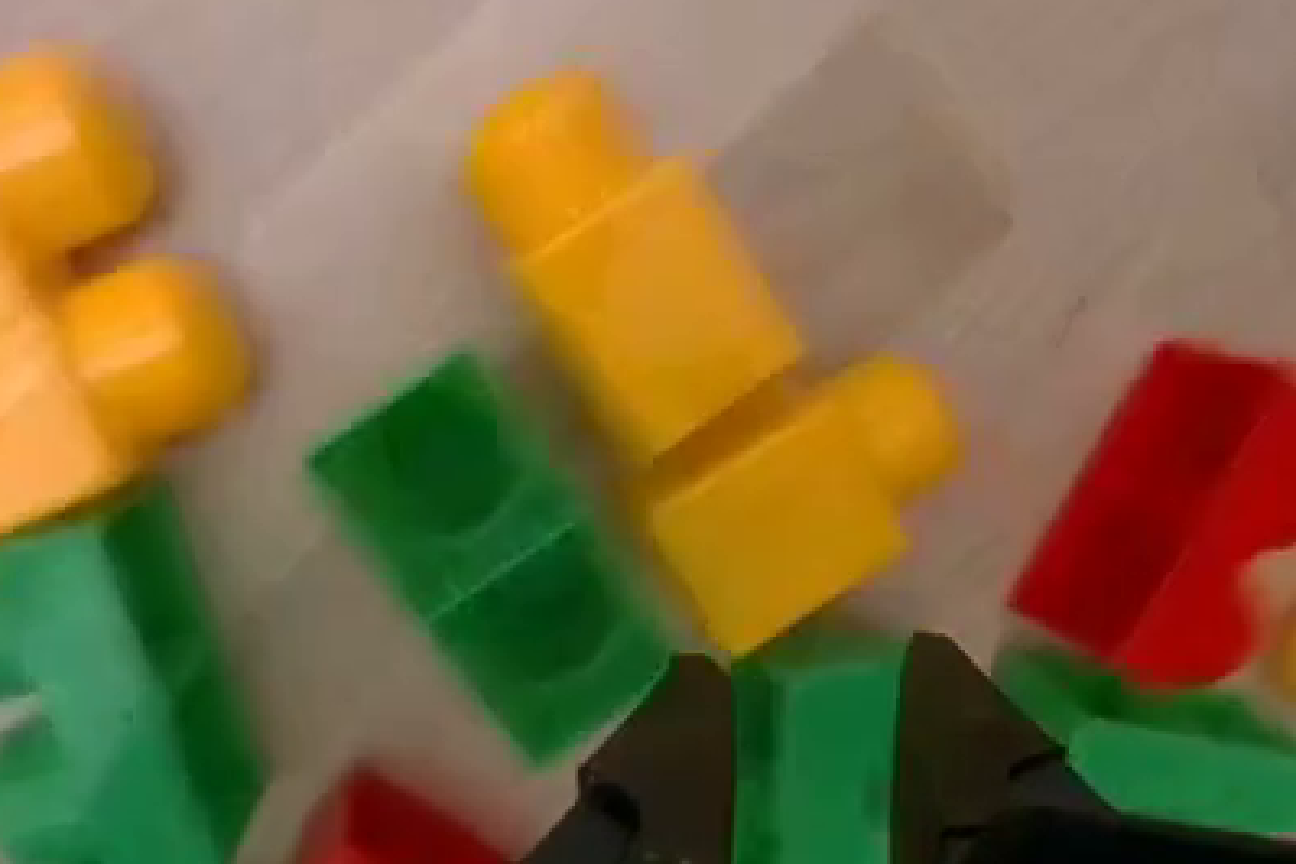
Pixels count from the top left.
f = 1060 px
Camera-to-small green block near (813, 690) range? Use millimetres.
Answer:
Roughly 185 mm
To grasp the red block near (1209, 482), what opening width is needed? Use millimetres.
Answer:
Roughly 36 mm
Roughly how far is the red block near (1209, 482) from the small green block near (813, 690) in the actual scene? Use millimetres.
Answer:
Roughly 83 mm
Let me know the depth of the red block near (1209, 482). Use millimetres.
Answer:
Roughly 191 mm
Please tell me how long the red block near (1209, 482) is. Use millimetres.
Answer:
Roughly 62 mm
